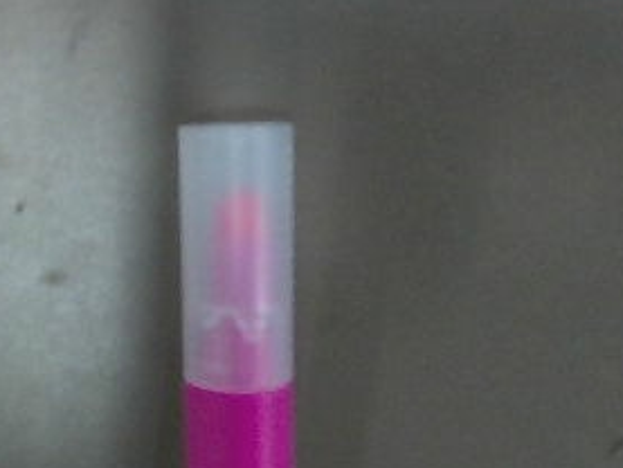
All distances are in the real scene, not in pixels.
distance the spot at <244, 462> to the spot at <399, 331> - 4 centimetres
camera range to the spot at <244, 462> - 14 centimetres
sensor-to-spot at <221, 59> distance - 16 centimetres
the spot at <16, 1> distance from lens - 16 centimetres
